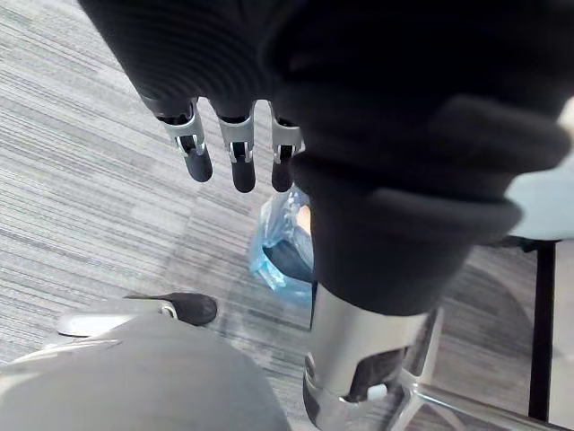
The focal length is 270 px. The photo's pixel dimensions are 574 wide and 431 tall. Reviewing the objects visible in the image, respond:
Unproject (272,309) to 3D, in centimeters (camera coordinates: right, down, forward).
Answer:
(-4.9, 19.2, 60.7)

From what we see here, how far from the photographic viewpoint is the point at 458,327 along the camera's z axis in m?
0.761

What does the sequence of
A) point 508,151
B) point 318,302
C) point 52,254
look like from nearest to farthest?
point 508,151 → point 318,302 → point 52,254

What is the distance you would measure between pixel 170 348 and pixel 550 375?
3.496 ft

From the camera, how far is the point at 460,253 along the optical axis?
0.068 m

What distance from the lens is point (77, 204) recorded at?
1.713 feet

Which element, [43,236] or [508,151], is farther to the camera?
[43,236]

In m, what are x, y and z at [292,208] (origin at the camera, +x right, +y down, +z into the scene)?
(-0.001, -0.022, 0.399)

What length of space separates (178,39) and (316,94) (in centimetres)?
3.0

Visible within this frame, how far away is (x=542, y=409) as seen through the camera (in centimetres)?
74.5

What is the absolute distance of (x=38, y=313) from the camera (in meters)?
0.472

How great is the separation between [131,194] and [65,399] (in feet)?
1.662

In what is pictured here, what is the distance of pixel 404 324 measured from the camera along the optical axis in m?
0.088

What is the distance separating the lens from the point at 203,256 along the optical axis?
58.0 centimetres

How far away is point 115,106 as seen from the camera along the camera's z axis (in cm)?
57.8

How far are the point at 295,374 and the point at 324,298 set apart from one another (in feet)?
1.938

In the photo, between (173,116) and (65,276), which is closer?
(173,116)

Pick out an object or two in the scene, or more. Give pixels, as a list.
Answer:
- bin [284, 242]
